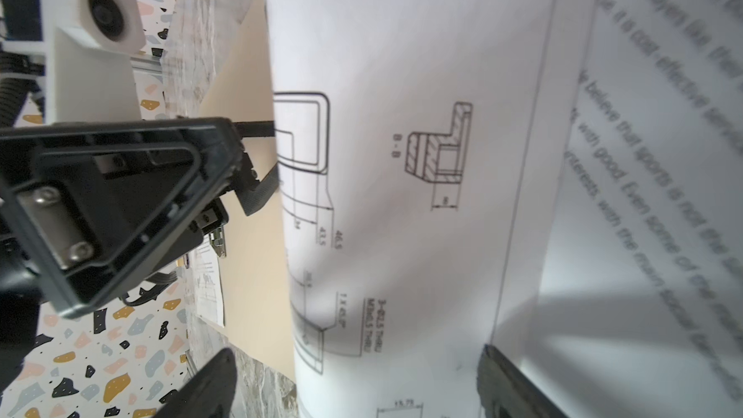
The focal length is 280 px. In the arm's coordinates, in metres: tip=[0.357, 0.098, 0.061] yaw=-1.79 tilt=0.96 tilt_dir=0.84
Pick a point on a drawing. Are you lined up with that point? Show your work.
Drawing: at (434, 151)
Going straight down, the gripper lands at: (355, 361)
Error right in the image ≈ 0.025 m
Error up in the image ≈ 0.063 m
Image right, in the arm's axes = (cos(yaw), sin(yaw)) = (cos(-1.79), sin(-1.79)) = (-0.217, -0.976)
Image up, in the arm's axes = (-sin(yaw), cos(yaw)) = (0.976, -0.217)
Move = error right × image right + error up × image up = 0.025 × (-0.217, -0.976) + 0.063 × (0.976, -0.217) = (0.056, -0.038) m
New position = tip + move = (0.357, 0.098) + (0.056, -0.038) = (0.413, 0.060) m
Distance to move = √(0.056² + (-0.038)²) = 0.068 m
Lined up (within 0.02 m)? 0.068 ≥ 0.02, so no
